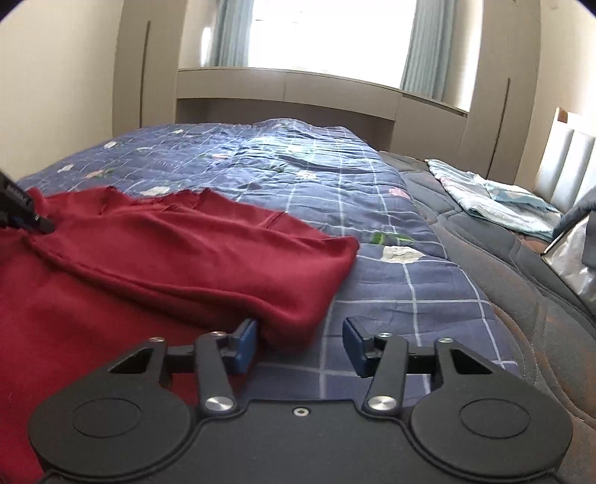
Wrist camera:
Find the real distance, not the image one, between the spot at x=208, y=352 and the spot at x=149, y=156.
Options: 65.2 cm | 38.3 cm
65.2 cm
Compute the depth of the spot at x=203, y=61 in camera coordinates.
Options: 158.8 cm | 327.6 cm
158.8 cm
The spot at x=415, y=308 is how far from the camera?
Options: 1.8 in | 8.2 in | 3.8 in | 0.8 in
8.2 in
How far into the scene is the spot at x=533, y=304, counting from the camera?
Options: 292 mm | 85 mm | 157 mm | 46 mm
292 mm
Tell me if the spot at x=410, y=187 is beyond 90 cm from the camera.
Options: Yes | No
No
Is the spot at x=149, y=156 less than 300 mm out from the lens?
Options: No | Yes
No
